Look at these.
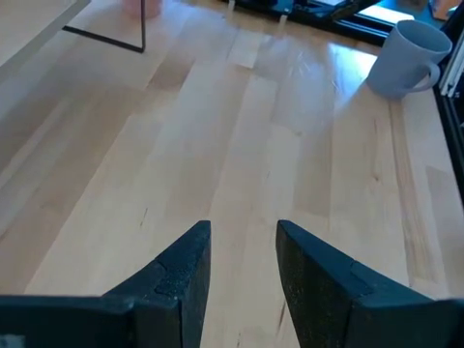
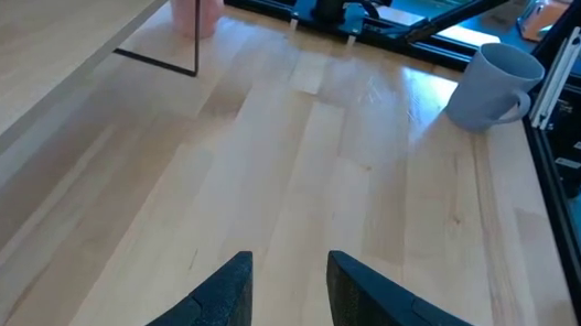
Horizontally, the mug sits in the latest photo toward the right.
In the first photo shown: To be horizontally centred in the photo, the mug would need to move left.
